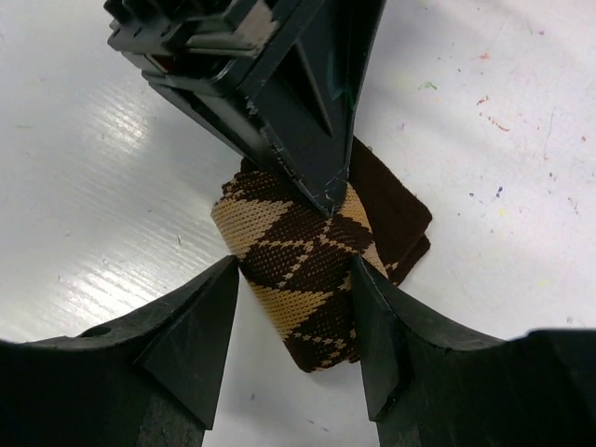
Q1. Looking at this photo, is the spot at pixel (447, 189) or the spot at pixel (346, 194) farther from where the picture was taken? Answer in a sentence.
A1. The spot at pixel (447, 189) sits farther back.

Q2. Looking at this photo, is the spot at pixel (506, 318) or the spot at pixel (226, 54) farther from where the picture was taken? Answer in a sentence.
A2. The spot at pixel (506, 318) sits farther back.

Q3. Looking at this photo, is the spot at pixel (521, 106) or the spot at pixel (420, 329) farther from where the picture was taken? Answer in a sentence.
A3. The spot at pixel (521, 106) sits farther back.

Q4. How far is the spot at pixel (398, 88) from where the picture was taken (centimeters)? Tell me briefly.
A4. Somewhere near 19.8 centimeters.

